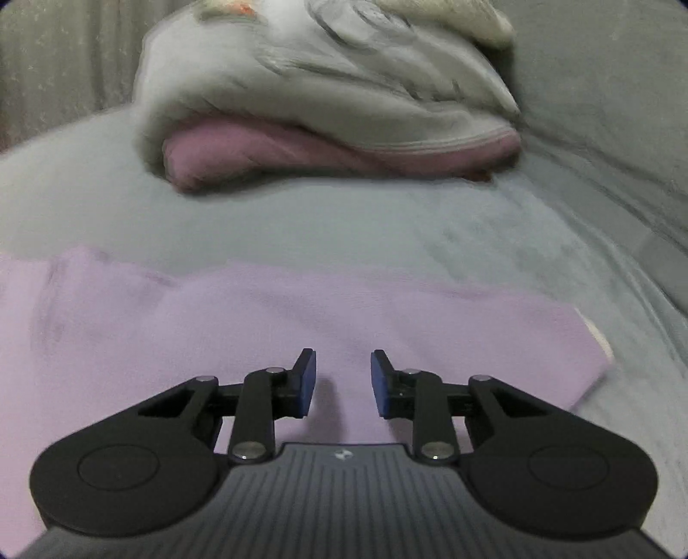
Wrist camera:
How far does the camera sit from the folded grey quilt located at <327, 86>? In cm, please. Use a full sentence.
The distance from the camera to the folded grey quilt located at <327, 86> is 30.6 centimeters.
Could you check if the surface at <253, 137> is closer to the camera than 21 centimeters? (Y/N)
N
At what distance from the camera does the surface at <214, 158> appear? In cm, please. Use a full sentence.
The surface at <214, 158> sits 31.5 centimeters from the camera.
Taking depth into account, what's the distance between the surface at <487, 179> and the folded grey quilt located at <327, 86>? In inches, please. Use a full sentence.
As the crow flies, the surface at <487, 179> to the folded grey quilt located at <327, 86> is 10.3 inches.
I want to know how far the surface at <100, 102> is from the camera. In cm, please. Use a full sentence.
The estimated depth of the surface at <100, 102> from the camera is 146.8 centimeters.
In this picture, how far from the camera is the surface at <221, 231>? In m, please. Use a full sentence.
The estimated depth of the surface at <221, 231> from the camera is 0.303 meters.
